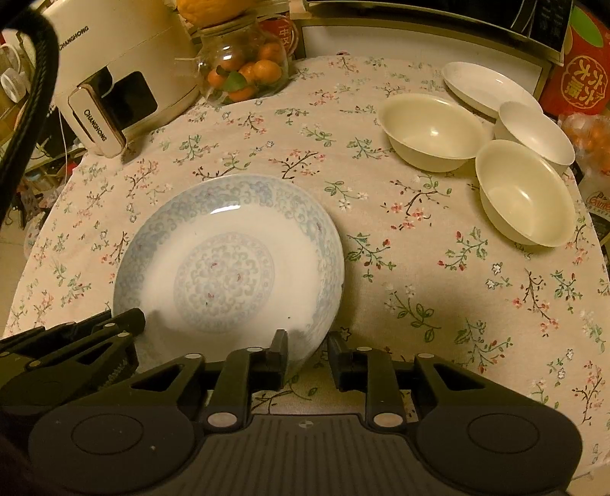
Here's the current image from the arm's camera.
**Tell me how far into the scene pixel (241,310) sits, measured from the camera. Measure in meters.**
Close to 0.190 m.

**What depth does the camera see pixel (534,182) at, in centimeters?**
Around 21.0 cm.

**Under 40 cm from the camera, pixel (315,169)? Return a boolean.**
true

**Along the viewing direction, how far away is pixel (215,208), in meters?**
Maybe 0.234 m.

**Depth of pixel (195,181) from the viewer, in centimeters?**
About 27.4 cm.

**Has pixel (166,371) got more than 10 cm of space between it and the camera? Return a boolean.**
false

